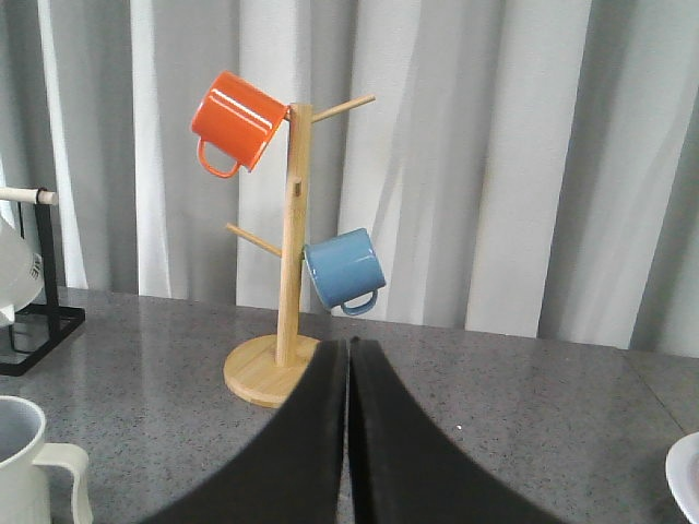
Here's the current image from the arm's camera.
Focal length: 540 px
From this vantage point, how far off is the wooden mug tree near (286, 274), in inches? Roughly is fine. Write numbers in words. Twenty-two inches
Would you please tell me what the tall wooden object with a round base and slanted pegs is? It is a wooden mug tree.
Work out how far pixel (390, 296) is from the camera's viewpoint. (in inches) Roughly is fine. Write numbers in words. Twenty-eight inches
What distance is pixel (362, 121) from the camera at, in inches? Roughly is fine. Write numbers in words. Twenty-five inches
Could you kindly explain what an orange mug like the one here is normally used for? It is normally used for drinking beverages such as coffee or tea.
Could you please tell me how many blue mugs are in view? There is one blue mug in view.
